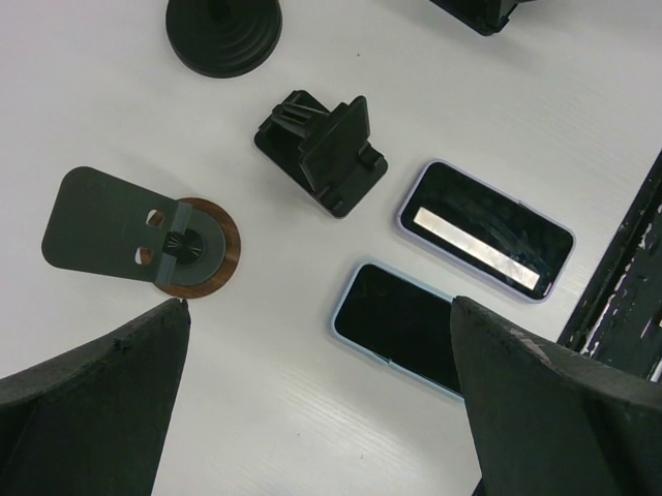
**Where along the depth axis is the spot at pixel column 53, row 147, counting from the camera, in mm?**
430

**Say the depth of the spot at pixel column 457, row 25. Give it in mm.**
429

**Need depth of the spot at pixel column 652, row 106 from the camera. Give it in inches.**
16.4

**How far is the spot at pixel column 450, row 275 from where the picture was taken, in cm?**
40.6

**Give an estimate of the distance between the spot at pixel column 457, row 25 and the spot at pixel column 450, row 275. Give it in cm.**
24.0

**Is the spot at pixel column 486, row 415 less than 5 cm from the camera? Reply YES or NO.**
NO.

